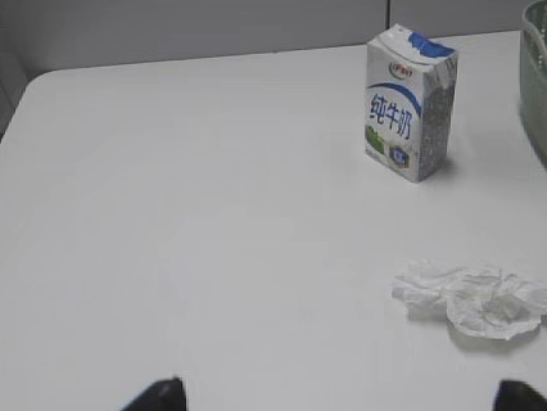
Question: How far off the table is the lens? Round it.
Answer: 35 cm.

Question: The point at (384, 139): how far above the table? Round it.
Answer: 3 cm.

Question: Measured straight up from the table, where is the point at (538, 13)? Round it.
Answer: 8 cm.

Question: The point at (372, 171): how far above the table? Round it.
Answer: 0 cm.

